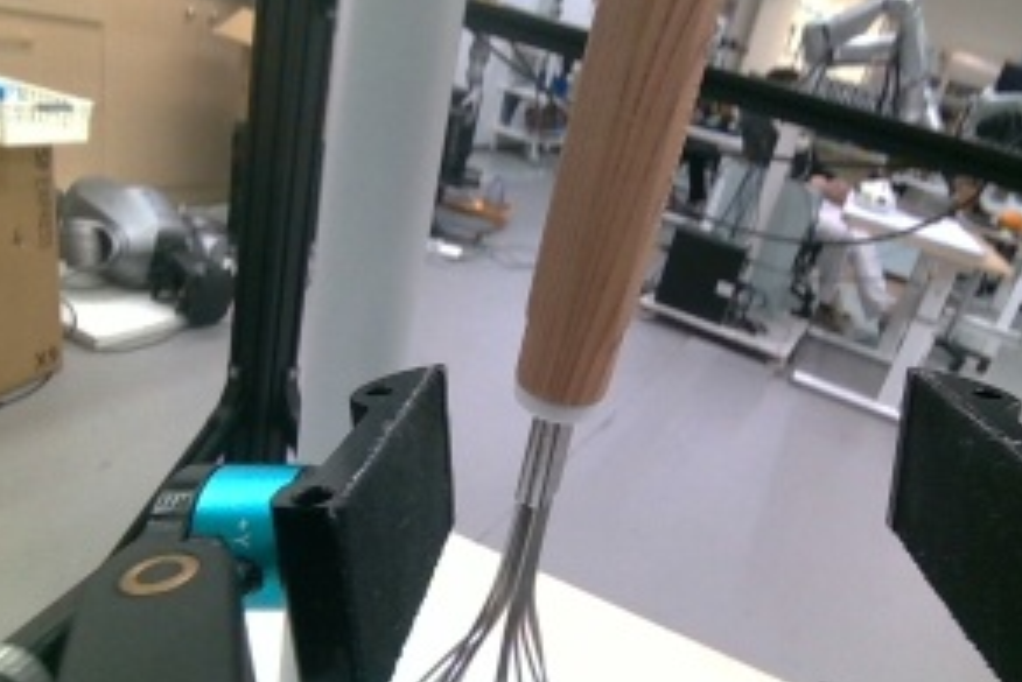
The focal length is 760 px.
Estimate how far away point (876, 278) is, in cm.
359.4
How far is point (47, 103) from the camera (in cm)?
146.0
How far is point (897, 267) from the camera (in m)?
3.711
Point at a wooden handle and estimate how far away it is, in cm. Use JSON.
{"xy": [659, 5], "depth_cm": 10.3}
